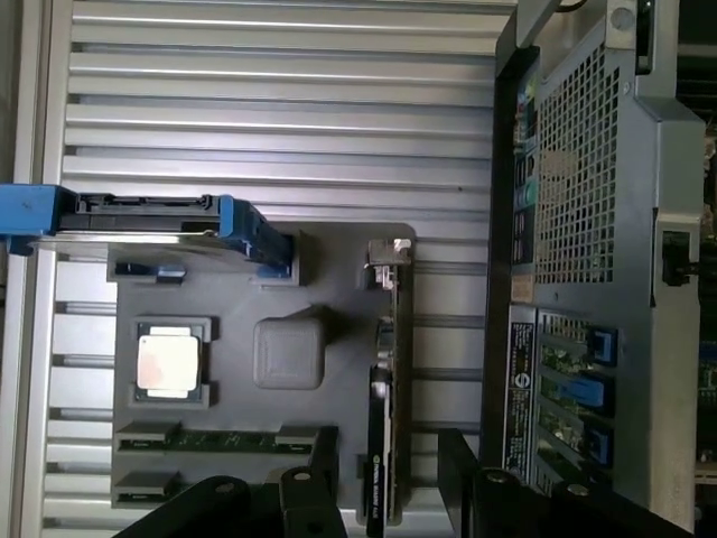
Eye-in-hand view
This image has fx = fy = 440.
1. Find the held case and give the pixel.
can't see any held case
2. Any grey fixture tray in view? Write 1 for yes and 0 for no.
1
